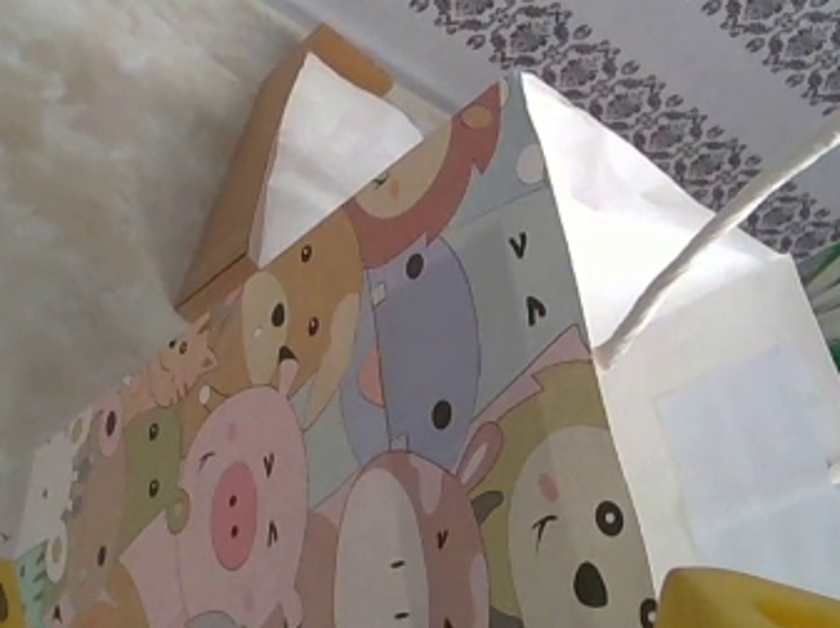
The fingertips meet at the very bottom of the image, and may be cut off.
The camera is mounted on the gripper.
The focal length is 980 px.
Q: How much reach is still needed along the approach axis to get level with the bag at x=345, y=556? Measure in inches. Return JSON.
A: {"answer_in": 3.4}
